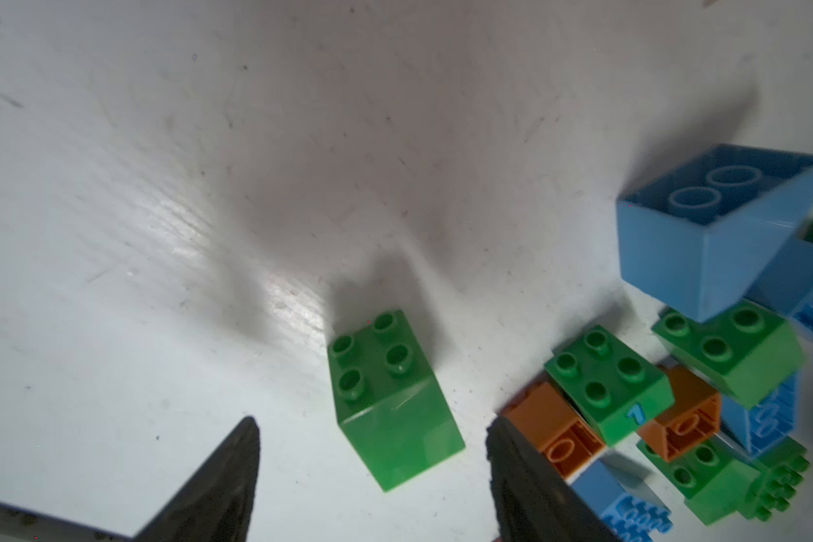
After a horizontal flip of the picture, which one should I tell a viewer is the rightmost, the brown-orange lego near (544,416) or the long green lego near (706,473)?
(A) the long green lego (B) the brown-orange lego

B

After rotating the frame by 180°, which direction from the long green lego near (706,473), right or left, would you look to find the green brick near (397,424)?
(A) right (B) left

A

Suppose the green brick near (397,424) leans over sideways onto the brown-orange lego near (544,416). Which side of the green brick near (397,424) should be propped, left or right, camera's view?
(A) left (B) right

B

